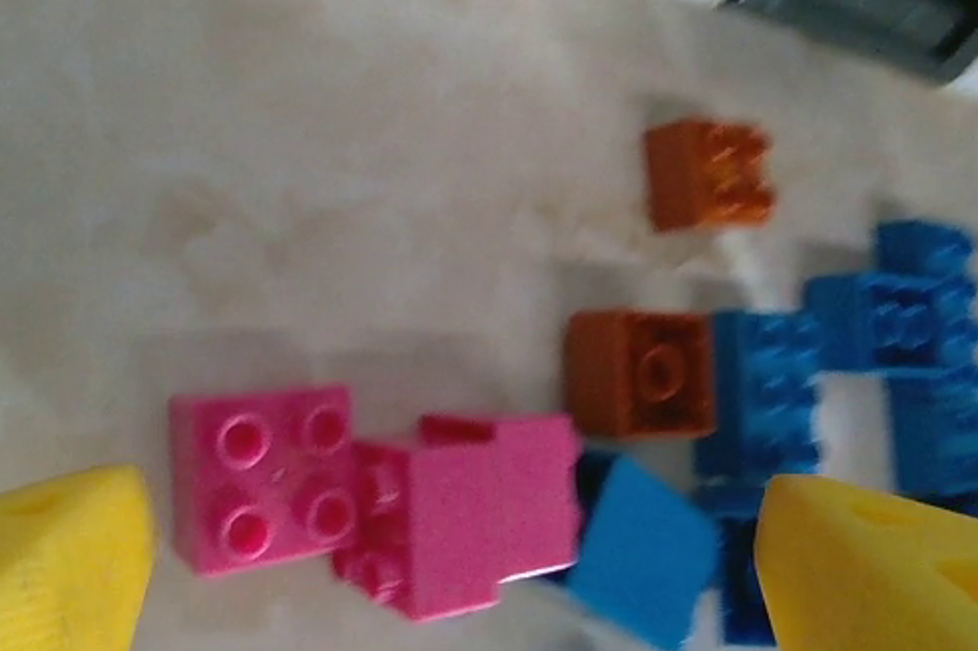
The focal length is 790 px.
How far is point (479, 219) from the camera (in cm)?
20.3
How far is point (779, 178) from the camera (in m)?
0.271
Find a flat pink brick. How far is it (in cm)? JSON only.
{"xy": [257, 472], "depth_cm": 14.3}
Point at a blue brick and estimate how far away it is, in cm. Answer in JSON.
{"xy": [642, 548], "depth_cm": 17.5}
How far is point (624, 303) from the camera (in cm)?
22.4
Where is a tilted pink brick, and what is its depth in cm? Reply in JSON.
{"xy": [463, 512], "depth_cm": 15.2}
